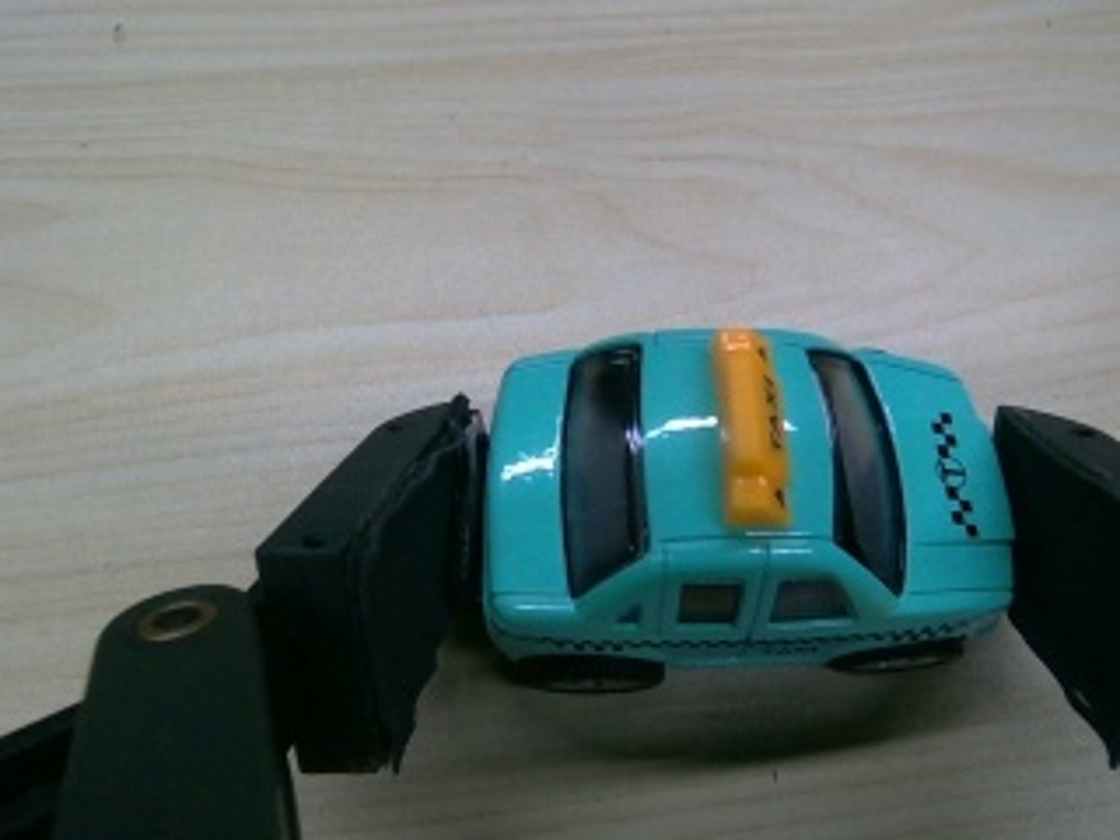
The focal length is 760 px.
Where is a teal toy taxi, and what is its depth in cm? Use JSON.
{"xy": [750, 512], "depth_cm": 6.9}
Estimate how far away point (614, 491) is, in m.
0.078
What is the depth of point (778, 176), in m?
0.138
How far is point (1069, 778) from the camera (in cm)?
9.7
